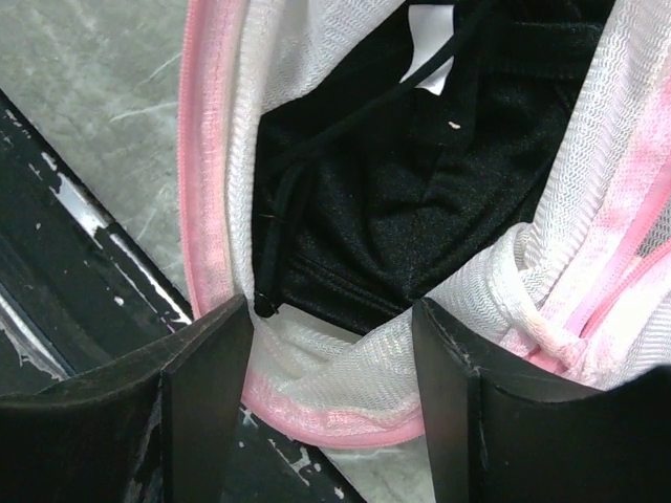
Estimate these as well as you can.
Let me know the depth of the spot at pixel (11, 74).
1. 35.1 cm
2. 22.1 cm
2
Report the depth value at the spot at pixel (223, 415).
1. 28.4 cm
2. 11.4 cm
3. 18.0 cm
2
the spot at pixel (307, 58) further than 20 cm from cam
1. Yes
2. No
2
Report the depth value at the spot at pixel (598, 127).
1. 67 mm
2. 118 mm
2
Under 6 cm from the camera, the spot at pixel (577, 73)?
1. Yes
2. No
2
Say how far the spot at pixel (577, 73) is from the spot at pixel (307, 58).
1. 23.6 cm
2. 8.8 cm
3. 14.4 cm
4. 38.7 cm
2
